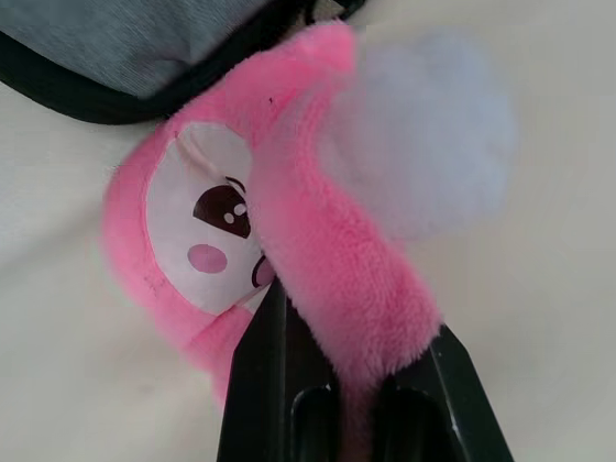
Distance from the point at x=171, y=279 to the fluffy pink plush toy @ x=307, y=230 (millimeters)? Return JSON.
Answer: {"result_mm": 49}
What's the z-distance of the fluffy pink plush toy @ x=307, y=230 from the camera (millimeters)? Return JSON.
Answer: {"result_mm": 68}
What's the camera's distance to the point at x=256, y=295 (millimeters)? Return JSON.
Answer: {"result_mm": 99}
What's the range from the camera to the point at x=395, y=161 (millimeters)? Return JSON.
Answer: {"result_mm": 93}
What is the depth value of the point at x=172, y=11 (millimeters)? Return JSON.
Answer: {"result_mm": 86}
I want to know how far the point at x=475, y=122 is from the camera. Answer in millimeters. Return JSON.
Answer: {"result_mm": 98}
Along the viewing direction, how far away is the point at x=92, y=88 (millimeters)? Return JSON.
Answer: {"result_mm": 95}
